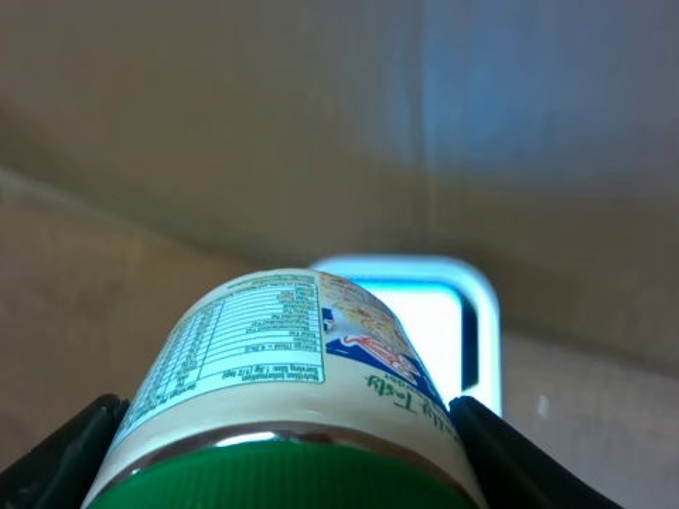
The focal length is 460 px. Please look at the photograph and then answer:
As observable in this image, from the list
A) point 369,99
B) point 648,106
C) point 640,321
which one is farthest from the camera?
point 640,321

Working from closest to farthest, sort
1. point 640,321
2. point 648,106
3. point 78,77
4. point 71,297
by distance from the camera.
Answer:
point 648,106 → point 640,321 → point 78,77 → point 71,297

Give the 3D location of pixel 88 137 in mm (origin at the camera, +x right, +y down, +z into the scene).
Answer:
(-189, -88, 327)

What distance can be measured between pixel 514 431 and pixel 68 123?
36.6cm

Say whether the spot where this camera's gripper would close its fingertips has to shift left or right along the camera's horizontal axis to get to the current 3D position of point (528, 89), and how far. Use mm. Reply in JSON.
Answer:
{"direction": "right", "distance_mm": 73}

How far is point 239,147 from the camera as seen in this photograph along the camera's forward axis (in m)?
0.26

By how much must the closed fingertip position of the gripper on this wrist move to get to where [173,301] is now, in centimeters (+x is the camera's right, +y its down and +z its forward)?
(-11.3, 0.0, 23.1)

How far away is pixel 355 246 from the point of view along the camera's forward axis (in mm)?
279

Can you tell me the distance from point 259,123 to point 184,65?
0.05 m

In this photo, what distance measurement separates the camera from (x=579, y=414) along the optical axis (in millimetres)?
233

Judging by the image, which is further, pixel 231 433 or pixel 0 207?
pixel 0 207

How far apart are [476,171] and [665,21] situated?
0.08 metres

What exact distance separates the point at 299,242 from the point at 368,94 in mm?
129

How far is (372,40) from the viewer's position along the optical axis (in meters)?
0.17

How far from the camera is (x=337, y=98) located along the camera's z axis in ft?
0.66

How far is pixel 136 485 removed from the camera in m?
0.06

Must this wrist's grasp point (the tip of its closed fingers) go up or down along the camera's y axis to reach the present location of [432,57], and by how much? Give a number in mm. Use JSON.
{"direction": "up", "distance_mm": 106}

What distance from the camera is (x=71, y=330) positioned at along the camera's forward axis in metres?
0.33

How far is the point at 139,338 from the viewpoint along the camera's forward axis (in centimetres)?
31.1

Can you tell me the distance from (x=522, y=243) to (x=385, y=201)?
68 millimetres

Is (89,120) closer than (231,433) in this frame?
No

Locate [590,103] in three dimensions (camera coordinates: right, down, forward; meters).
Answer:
(0.082, -0.050, 0.158)

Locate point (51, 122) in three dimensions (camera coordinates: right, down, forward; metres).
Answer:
(-0.226, -0.104, 0.339)

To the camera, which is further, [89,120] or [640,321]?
[89,120]

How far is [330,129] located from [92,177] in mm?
260

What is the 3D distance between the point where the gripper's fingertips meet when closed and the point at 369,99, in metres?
0.14

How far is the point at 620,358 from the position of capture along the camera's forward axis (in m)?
0.25
